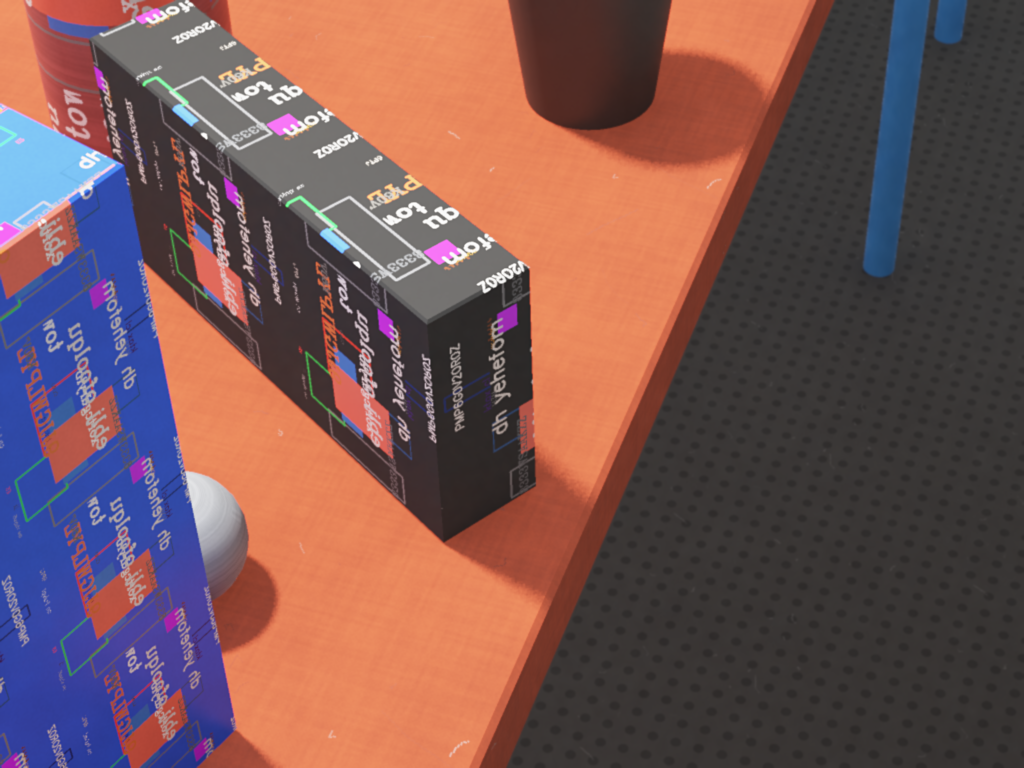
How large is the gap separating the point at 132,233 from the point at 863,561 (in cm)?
124.3

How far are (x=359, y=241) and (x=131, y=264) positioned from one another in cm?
13.7

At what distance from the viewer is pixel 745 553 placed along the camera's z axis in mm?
1631

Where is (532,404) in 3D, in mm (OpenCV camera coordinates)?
(6, 6, 606)

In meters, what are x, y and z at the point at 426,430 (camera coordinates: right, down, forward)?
(-0.024, 0.013, 0.587)

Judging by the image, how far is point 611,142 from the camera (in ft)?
2.48

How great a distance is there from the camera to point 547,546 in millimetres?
614

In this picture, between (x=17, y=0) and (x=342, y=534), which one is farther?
(x=17, y=0)

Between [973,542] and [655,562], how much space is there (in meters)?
0.25

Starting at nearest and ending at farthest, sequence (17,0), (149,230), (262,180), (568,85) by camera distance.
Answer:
(262,180), (149,230), (568,85), (17,0)

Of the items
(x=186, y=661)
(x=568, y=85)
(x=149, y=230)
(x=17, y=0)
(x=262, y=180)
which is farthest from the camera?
(x=17, y=0)

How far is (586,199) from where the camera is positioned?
2.398ft

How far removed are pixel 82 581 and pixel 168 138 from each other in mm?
201

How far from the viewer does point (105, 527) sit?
47.9 centimetres

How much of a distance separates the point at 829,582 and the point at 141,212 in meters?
1.01

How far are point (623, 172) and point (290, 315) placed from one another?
0.17 meters

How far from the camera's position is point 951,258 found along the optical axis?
1879 millimetres

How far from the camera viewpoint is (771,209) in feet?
6.35

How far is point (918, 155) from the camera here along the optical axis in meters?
1.99

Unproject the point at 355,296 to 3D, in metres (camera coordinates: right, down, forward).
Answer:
(-0.044, -0.025, 0.583)

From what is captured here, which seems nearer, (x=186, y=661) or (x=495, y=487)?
(x=186, y=661)

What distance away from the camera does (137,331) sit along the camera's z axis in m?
0.46
